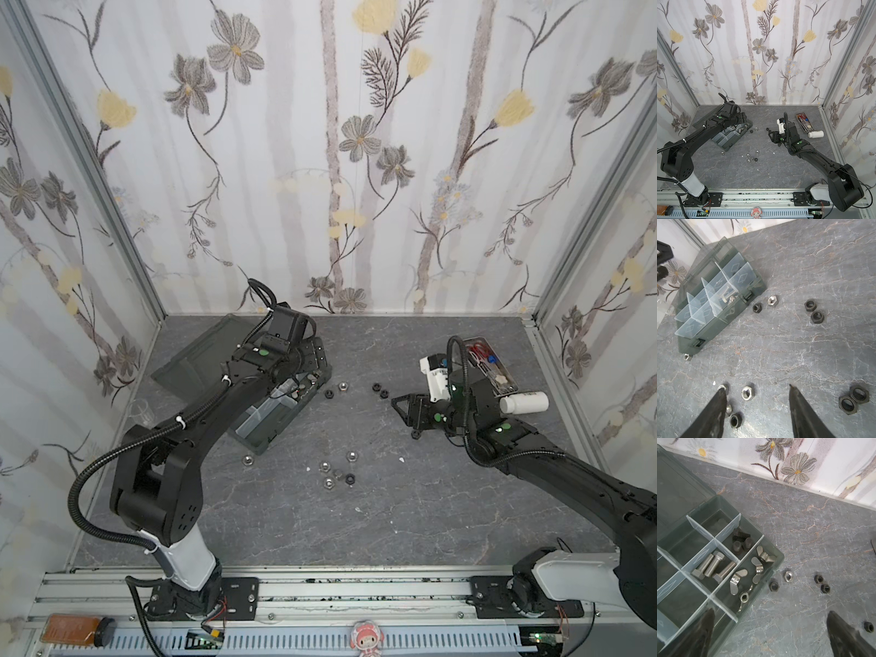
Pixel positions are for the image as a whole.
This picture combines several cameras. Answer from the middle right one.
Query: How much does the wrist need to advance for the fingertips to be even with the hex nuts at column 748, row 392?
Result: 0.109 m
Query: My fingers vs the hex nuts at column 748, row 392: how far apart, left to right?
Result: 0.016 m left
